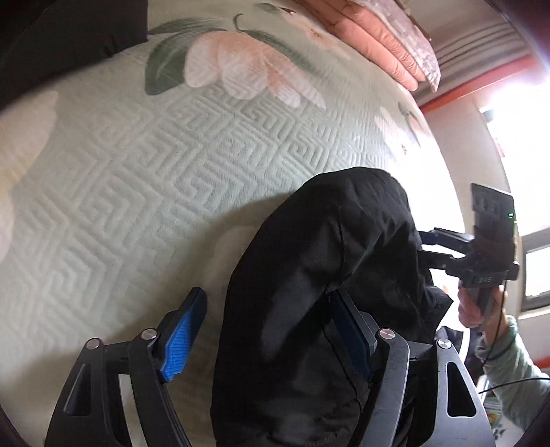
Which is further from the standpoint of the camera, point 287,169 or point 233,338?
point 287,169

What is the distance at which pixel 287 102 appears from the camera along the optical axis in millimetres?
188

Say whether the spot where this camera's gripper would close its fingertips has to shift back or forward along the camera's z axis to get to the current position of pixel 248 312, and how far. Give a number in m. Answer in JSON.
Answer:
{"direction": "back", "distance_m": 0.033}

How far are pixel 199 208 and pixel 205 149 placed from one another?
44mm

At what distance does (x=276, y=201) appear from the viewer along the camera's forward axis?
0.154 meters

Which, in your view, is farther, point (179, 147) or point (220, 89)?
point (220, 89)

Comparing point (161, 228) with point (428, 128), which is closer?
point (161, 228)

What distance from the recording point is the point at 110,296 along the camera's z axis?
8.7 centimetres

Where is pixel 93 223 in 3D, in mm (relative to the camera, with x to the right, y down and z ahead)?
(-101, -6, 88)

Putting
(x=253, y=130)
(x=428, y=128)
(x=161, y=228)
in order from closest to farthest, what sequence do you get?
(x=161, y=228)
(x=253, y=130)
(x=428, y=128)

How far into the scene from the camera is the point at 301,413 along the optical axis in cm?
9.2

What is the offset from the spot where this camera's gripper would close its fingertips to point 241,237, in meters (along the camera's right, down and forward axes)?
(-0.019, -0.032, 0.005)

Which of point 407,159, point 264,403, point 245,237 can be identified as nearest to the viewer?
point 264,403

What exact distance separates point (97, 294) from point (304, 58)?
1.229 feet

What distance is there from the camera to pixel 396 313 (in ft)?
0.439

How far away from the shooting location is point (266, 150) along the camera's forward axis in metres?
0.159

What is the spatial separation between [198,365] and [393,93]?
2.603 ft

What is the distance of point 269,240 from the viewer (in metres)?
0.115

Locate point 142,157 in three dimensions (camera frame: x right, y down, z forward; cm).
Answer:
(-8.2, -4.8, 10.9)

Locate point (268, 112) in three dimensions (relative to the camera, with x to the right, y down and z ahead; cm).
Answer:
(-0.3, -11.1, 17.1)

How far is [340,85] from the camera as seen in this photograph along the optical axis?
0.274 m

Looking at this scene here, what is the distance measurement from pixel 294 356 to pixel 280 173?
0.423 ft

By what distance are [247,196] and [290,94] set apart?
0.468ft

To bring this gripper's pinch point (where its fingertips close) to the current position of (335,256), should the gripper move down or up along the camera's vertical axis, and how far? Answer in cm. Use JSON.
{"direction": "up", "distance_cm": 2.3}

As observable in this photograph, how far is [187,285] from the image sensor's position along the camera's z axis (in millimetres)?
112

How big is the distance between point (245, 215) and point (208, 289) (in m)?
0.054

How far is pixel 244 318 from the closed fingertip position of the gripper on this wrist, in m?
0.036
